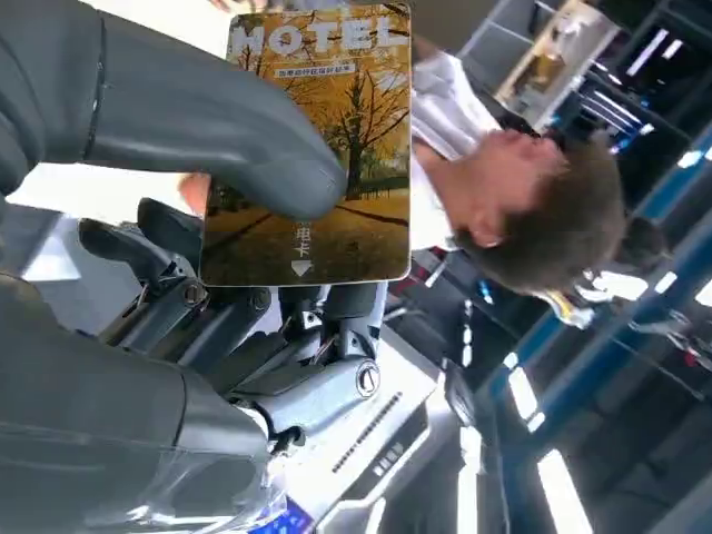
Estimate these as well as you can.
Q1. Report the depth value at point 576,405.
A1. 12.4 feet.

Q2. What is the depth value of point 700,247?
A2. 11.1 feet.

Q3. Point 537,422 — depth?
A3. 12.6 feet.

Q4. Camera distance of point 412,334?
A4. 18.1 feet.

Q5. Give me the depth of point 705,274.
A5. 11.3 feet.

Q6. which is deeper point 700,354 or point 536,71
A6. Point 536,71.

